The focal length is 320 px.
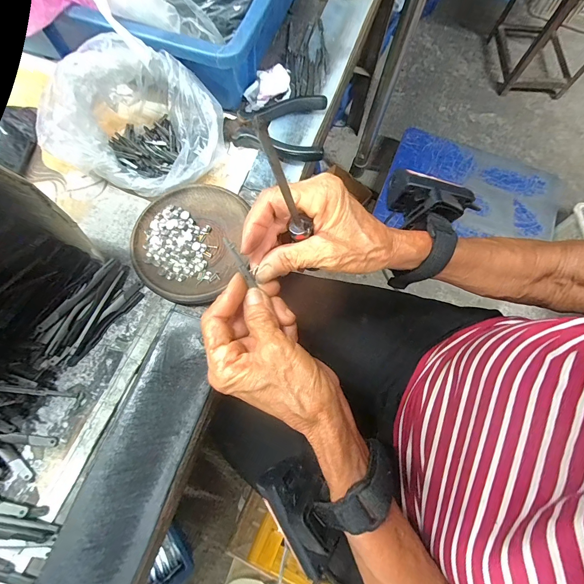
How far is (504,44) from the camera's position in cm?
131.6

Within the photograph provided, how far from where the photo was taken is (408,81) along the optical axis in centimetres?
128.1

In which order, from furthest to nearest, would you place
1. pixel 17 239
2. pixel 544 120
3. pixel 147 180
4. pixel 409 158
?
1. pixel 544 120
2. pixel 409 158
3. pixel 147 180
4. pixel 17 239

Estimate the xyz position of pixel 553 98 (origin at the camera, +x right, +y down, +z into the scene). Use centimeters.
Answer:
(99.8, -73.7, 123.2)

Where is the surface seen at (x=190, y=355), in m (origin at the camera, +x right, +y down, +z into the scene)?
(-0.083, 0.052, 0.261)

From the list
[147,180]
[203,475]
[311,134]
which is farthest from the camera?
[203,475]

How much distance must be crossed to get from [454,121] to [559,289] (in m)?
1.176

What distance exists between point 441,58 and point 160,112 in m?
1.452

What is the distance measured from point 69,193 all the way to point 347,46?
0.355 meters

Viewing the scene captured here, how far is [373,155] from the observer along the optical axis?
112.7 cm

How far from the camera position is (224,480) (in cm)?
79.7

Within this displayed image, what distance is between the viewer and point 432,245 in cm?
25.4

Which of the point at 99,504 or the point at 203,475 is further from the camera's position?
the point at 203,475

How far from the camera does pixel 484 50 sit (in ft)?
4.279

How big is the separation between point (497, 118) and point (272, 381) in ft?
4.853

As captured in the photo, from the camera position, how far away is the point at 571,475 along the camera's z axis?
7.11 inches

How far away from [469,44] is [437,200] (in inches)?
61.69

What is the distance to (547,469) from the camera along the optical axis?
0.628ft

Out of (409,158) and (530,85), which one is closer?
(409,158)

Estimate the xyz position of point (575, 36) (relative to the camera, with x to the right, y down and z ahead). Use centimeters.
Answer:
(122.9, -110.7, 140.0)

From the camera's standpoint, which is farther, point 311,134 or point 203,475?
point 203,475

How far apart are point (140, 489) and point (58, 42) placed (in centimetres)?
43.7

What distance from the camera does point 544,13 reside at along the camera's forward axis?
1397 millimetres
